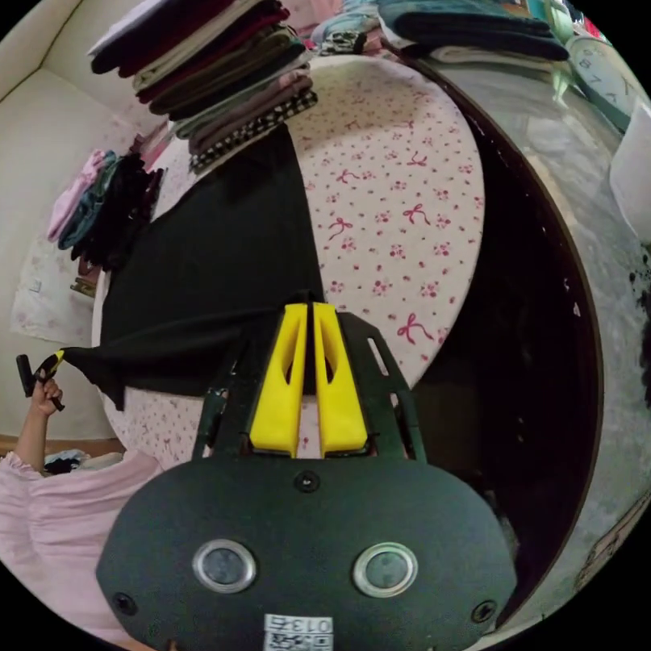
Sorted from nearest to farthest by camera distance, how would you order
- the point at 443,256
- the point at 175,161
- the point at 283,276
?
1. the point at 443,256
2. the point at 283,276
3. the point at 175,161

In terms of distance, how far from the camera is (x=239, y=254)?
0.33 m

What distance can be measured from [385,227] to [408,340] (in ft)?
0.44

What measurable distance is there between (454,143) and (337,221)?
0.22 m

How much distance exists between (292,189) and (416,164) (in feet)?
0.63

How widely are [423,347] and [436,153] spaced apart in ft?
0.86

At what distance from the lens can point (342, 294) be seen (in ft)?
0.84

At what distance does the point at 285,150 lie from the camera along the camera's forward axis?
0.34 m

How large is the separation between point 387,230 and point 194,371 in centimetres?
35.0

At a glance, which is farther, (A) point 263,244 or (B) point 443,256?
(A) point 263,244

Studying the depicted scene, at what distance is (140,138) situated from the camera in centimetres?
166.5

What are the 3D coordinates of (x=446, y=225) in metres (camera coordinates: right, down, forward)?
(0.140, -0.109, 0.222)

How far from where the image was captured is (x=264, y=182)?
1.118 ft

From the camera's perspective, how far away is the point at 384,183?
0.26m

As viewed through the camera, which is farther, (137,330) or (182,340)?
(137,330)

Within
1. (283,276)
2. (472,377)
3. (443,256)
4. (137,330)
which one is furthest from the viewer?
(472,377)

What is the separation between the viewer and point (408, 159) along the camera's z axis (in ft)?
0.82

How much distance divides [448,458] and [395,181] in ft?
3.50

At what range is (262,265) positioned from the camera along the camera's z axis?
0.31m

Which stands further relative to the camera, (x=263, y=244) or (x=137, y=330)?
(x=137, y=330)

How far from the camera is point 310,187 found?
303mm

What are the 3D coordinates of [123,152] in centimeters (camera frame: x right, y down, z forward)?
(-246.2, -210.7, 150.0)

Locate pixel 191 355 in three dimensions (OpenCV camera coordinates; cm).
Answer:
(-21.4, 5.1, 32.1)
